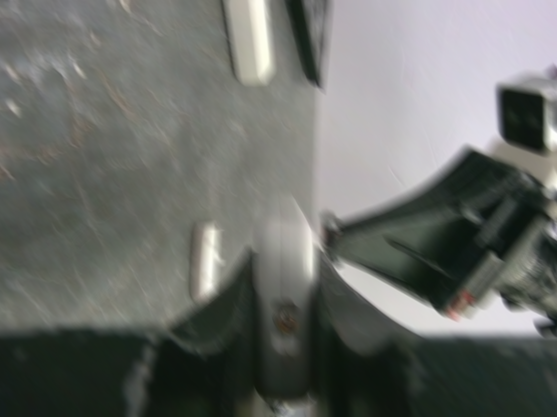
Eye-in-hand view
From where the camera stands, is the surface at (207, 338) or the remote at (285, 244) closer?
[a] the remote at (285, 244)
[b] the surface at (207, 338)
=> b
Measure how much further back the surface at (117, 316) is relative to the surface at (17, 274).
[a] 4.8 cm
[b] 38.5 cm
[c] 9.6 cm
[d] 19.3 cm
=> a
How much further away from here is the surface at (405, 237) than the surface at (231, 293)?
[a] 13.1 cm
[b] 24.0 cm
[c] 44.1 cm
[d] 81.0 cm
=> a
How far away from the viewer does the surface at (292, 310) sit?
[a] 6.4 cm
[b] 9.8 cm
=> b
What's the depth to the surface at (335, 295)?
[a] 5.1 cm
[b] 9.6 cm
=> b
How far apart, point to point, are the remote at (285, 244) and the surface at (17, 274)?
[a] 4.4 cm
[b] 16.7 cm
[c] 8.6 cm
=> c
